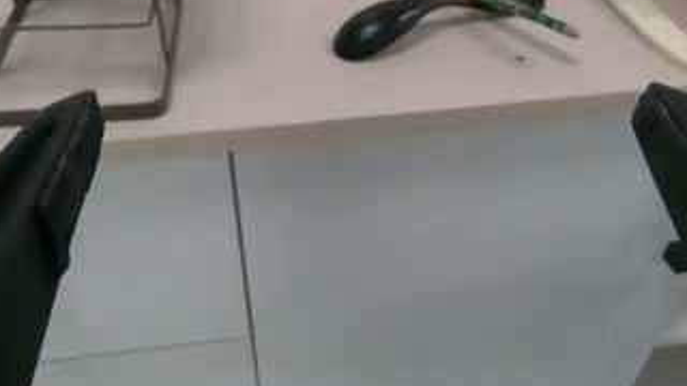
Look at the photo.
Which is more close to camera, the point at (119, 219) or the point at (627, 236)? Looks like the point at (119, 219).
Which is the closer of the two, the point at (323, 279) or the spoon seen at (376, 28)? It looks like the spoon seen at (376, 28) is nearer.
how far behind the point at (166, 134), depth-wise, is the point at (207, 16)? Something like 9.6 cm.
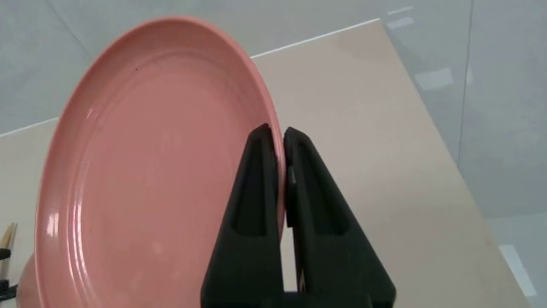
Which is more close to camera, the point at (21, 63) or the point at (196, 113)? Looks like the point at (196, 113).
Which is the closer of the two, the plate seen at (147, 166) or the point at (477, 280)? It looks like the plate seen at (147, 166) is nearer.
how far behind the point at (247, 247), depth-wise, is the point at (312, 119)? Something like 41.5 cm.
